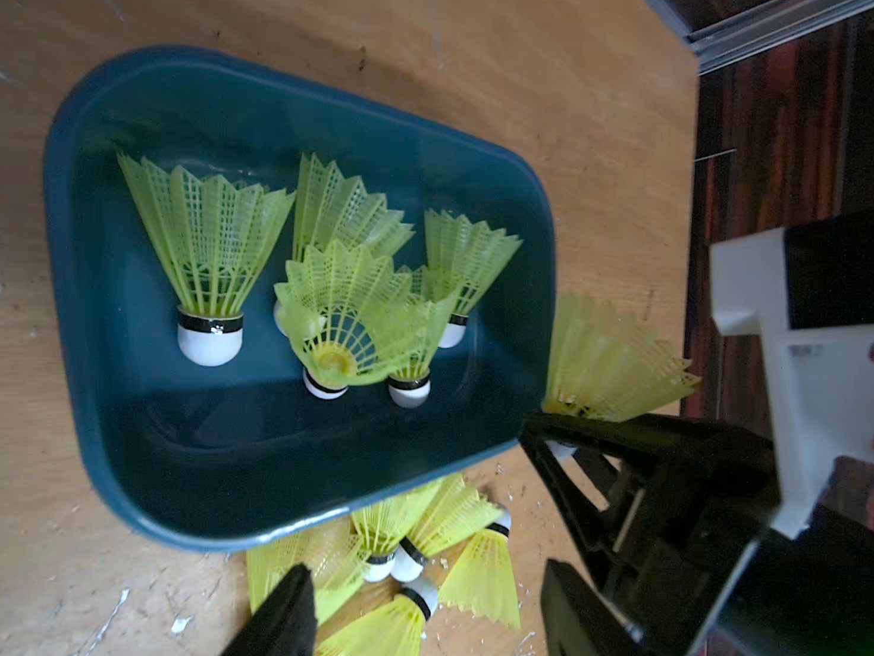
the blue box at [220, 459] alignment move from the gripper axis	Left: 9.9cm, down: 4.7cm
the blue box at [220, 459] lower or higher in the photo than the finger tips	Higher
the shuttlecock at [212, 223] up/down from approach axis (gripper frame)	Up: 6.1cm
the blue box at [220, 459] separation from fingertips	14.5cm
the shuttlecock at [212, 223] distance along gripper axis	9.4cm
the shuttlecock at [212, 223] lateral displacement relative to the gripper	Left: 7.8cm
